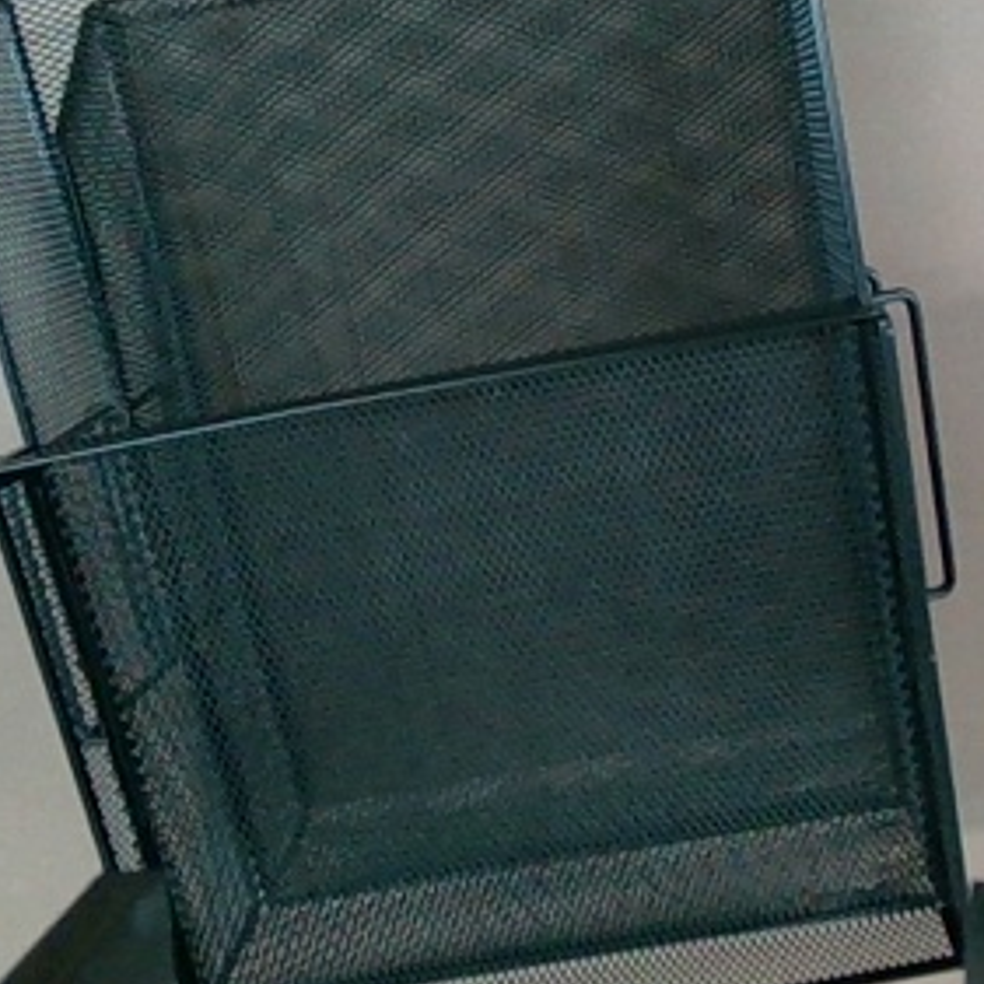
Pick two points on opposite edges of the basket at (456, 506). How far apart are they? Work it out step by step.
Real size ≈ 25.4 cm
Edges: (10, 554), (906, 395)
Size in pixels = √((906 - 10)² + (554 - 395)²) = 910 px
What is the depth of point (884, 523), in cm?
39.9
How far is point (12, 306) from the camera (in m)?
0.386
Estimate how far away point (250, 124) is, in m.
0.488
